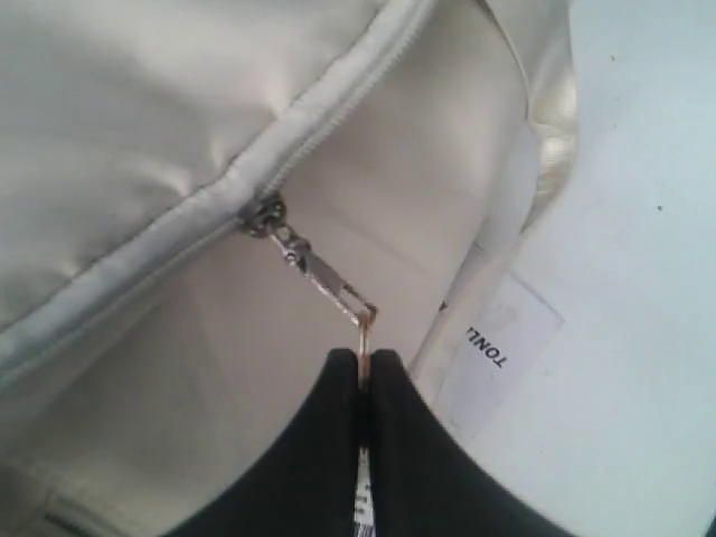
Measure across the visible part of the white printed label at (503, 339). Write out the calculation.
True span ≈ 6.7 cm
Edges: (446, 418), (536, 295)
Span in pixels = √((536 − 446)² + (418 − 295)²) = 152 px
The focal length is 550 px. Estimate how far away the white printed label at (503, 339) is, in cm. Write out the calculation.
Distance from the camera = focal length × true span ÷ span in pixels = 550 × 6.7 ÷ 152 = 24.2 cm
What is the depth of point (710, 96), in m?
0.291
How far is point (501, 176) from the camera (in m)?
0.261
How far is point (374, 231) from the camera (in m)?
0.244
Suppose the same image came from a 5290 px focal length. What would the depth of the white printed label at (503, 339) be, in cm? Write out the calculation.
Distance from the camera = focal length × true span ÷ span in pixels = 5290 × 6.7 ÷ 152 = 233.2 cm
